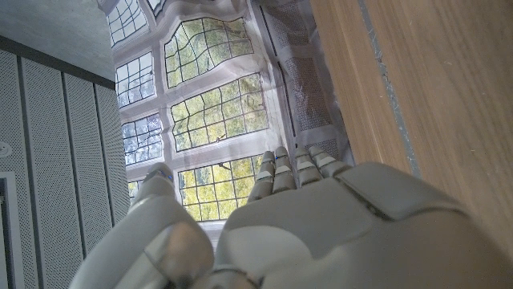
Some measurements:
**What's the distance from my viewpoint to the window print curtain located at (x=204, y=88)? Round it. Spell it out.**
fifty-nine centimetres

